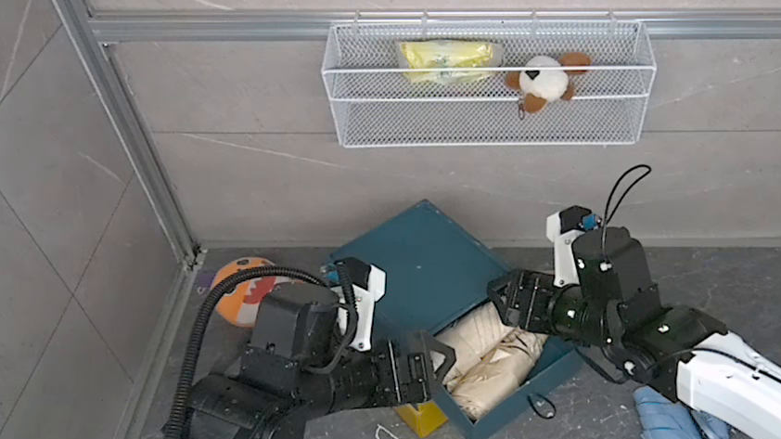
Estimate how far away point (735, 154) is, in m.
1.116
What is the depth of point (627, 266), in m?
0.633
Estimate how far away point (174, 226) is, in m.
1.200
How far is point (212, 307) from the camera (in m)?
0.558
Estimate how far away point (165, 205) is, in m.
1.162
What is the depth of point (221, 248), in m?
1.244
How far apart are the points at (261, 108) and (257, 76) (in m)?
0.052
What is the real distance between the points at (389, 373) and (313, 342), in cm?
9.8
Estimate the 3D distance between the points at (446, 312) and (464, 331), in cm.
3.3
